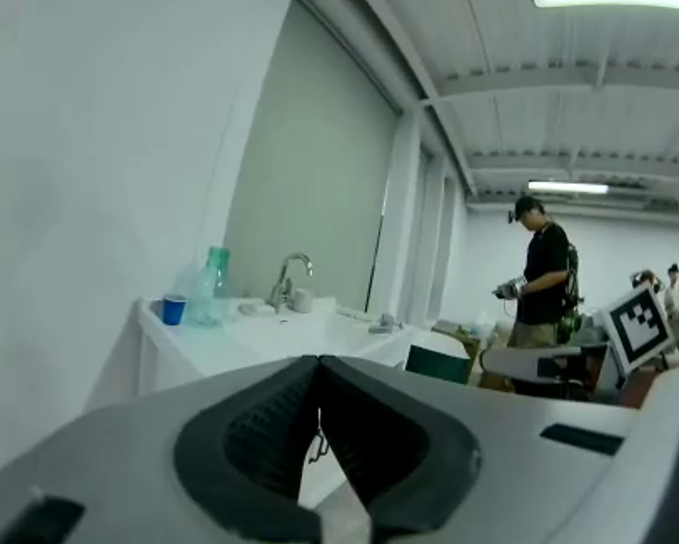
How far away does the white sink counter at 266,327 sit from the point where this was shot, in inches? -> 35.5 in
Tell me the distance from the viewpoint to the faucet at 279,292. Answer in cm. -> 99.6 cm
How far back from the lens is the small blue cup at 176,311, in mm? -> 616 mm
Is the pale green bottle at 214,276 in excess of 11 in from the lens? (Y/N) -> Y
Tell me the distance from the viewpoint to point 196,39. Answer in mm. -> 541 mm
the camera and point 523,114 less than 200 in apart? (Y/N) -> Y
